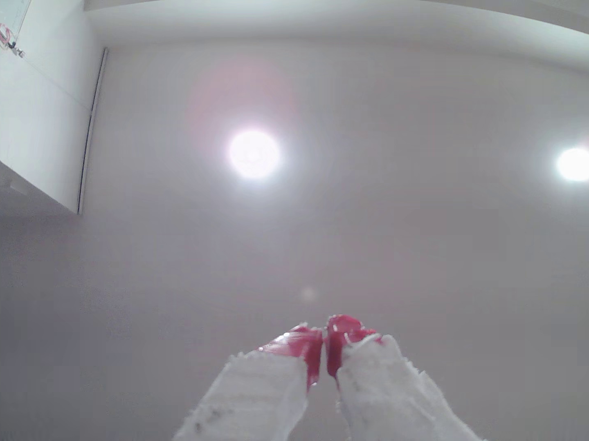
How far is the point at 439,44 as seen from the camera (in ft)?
3.522

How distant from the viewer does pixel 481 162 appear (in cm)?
103.2

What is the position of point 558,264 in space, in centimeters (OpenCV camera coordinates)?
(59.3, 9.6, 98.2)

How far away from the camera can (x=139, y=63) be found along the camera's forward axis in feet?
3.581

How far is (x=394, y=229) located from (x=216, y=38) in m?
0.582

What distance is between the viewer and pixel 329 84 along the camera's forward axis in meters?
1.071

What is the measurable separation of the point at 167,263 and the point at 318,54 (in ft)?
1.862

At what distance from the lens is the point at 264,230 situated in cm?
100.4

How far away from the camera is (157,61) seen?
1.091 metres

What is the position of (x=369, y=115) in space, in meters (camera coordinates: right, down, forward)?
(0.162, -0.227, 1.055)

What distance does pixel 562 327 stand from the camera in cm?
95.3

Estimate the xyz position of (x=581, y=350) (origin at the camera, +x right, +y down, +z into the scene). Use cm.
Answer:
(66.1, 29.5, 94.0)

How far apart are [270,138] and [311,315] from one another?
374 millimetres

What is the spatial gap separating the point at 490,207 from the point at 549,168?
0.198m

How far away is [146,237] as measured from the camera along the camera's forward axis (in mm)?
1005

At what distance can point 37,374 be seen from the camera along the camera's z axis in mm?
944

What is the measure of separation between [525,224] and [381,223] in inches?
13.08

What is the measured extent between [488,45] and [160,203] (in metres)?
0.839
